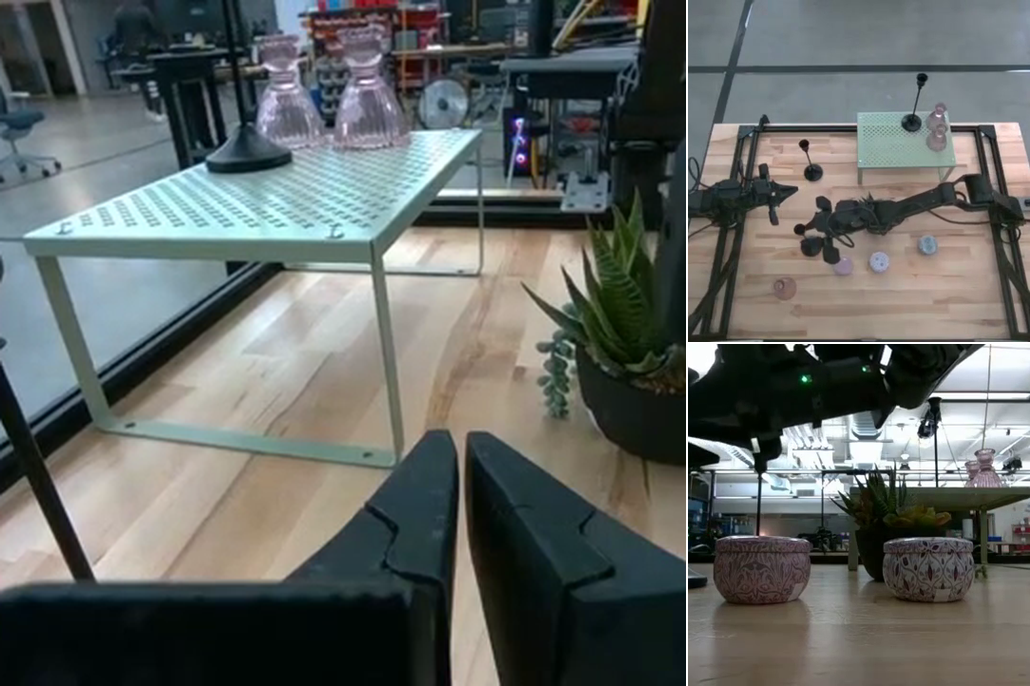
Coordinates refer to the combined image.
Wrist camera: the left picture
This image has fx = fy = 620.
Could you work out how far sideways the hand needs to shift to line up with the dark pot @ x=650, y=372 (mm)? right by 124
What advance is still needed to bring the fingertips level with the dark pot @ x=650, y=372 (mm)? 215
